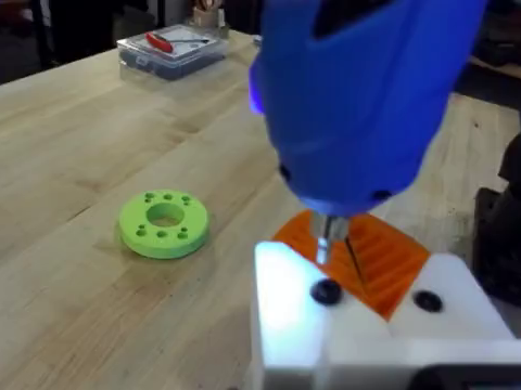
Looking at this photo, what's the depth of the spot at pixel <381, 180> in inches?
approximately 3.8 in
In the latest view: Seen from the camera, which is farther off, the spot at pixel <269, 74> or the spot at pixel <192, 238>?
the spot at pixel <192, 238>
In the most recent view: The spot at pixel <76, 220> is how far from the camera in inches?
approximately 15.5 in
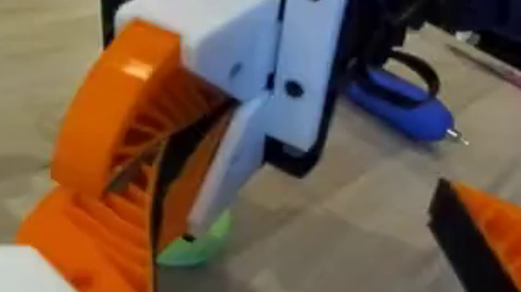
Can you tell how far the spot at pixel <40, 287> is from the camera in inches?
approximately 4.5 in
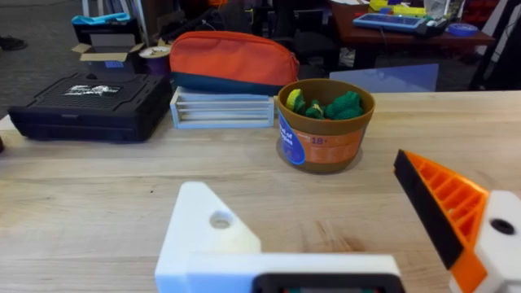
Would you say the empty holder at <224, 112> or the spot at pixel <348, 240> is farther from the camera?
the empty holder at <224, 112>
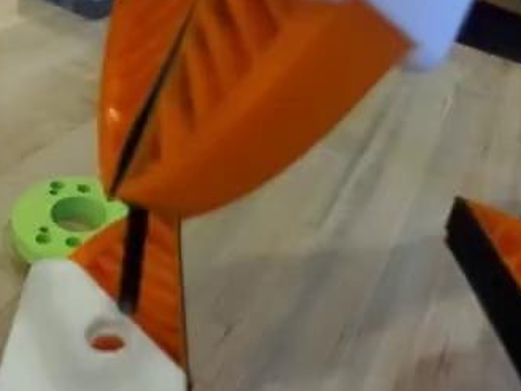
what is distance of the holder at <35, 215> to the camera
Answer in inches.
approximately 14.6 in
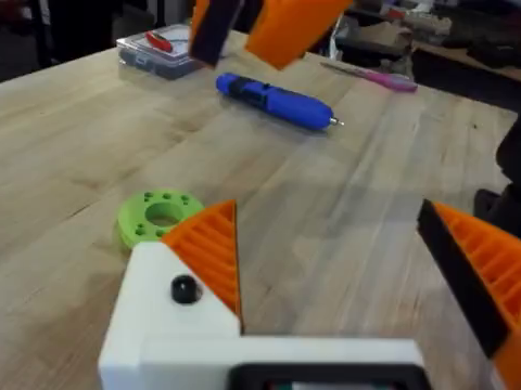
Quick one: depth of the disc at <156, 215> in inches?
approximately 16.1 in
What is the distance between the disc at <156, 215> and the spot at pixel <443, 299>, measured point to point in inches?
approximately 11.7 in
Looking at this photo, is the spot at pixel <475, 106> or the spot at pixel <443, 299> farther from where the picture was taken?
the spot at pixel <475, 106>
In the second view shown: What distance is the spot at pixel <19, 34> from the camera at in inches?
approximately 22.2 in
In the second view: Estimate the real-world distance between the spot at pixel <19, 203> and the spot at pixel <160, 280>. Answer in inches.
approximately 4.2 in
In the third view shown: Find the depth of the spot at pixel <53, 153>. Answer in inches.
approximately 19.6 in
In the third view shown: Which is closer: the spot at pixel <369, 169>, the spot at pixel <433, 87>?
the spot at pixel <369, 169>
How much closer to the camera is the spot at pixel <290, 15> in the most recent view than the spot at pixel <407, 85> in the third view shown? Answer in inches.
56.7 in
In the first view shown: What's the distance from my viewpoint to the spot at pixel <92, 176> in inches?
approximately 17.9 in
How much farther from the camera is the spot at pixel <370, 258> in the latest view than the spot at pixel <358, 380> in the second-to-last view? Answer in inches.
2.4 in
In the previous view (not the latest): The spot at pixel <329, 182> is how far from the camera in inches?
approximately 21.1 in
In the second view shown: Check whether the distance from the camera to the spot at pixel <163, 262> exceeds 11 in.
yes
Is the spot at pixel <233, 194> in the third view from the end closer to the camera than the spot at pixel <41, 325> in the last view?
no
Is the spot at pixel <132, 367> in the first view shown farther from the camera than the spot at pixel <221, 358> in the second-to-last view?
no
